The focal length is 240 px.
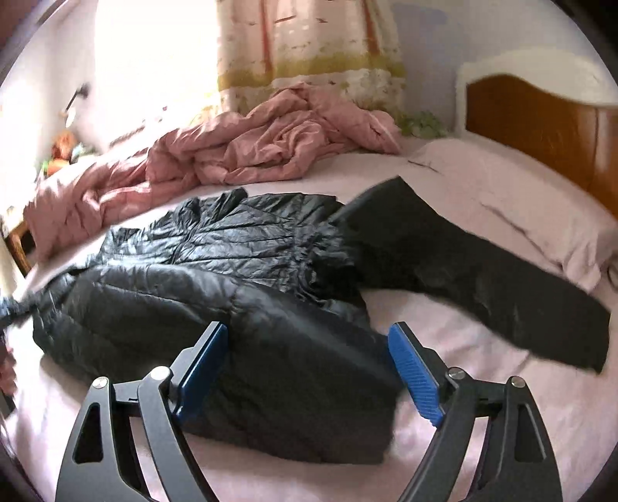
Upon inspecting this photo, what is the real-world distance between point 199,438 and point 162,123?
4.903ft

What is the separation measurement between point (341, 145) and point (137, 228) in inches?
26.44

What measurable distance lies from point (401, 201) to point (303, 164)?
0.356 meters

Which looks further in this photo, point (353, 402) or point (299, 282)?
point (299, 282)

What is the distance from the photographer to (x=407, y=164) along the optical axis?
62.0 centimetres

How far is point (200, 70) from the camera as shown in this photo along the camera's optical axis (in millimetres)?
792

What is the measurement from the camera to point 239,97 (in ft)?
2.917

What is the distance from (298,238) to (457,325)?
0.238m

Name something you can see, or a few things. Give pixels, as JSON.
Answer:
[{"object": "wooden headboard", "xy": [541, 124]}]

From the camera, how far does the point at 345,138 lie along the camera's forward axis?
0.735m

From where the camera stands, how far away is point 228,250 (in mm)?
341

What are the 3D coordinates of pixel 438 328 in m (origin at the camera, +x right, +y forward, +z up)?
(0.128, 0.200, -0.066)

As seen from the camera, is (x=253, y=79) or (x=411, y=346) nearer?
(x=411, y=346)

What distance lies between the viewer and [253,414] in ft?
0.401

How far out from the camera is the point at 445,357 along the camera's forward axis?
17.3cm

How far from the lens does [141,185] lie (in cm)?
60.6

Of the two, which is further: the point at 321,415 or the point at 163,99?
the point at 163,99

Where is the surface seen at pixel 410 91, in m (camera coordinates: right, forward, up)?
(0.510, 0.879, 0.838)
